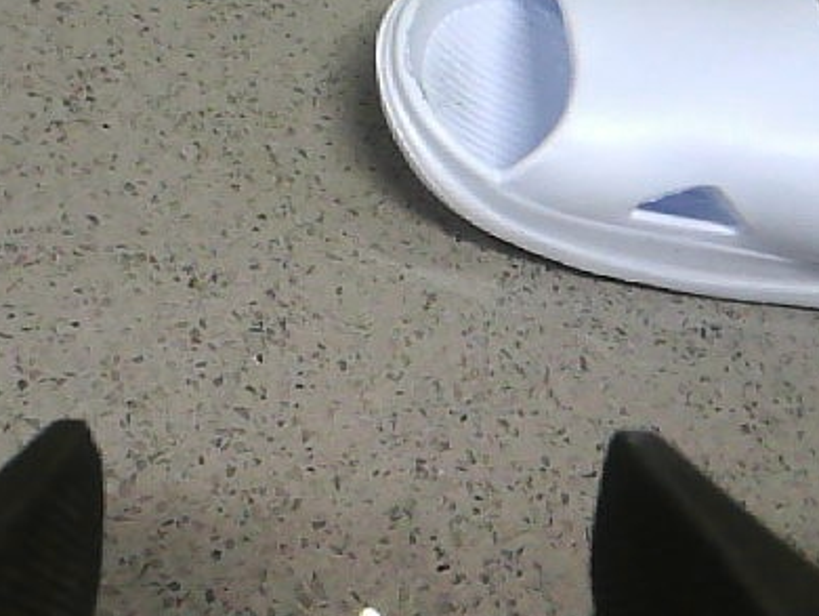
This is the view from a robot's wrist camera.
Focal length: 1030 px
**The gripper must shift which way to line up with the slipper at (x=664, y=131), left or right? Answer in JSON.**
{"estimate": "right"}

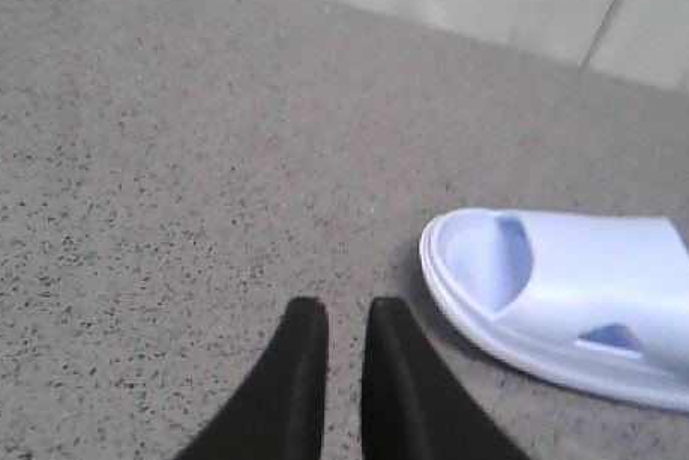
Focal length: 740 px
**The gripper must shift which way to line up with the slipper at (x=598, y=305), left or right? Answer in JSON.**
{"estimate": "right"}

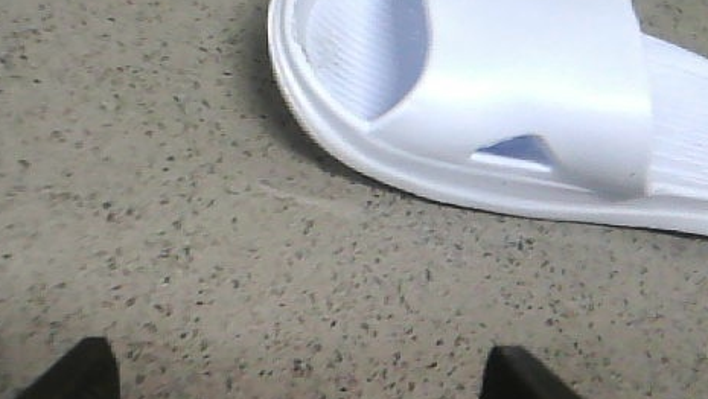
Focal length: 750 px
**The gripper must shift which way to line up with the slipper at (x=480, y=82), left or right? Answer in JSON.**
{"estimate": "right"}

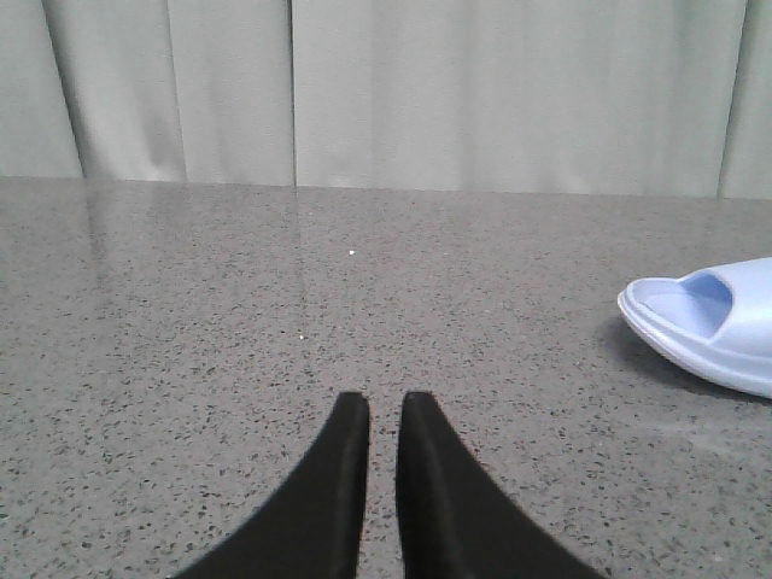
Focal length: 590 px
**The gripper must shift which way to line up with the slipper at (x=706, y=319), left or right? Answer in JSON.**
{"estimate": "right"}

